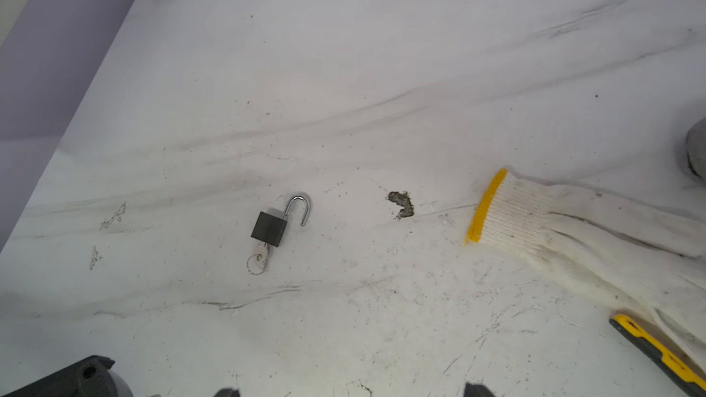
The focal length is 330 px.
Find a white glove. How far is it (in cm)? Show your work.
Position in the image: (579, 233)
Endpoints: (620, 310), (675, 215)
Span in pixels = √((675 − 620)² + (310 − 215)²) = 110 px
Real span ≈ 8.0 cm
Distance = focal length × real span ÷ span in pixels = 330 × 8.0 ÷ 110 = 24.0 cm
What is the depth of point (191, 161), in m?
0.41
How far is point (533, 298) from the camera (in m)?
0.27
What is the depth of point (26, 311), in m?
0.43
